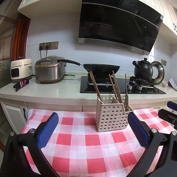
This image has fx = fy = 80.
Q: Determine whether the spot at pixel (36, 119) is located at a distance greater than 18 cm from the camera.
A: yes
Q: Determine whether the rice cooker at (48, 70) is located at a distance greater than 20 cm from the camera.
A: yes
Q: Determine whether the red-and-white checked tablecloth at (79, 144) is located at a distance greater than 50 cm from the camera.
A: no
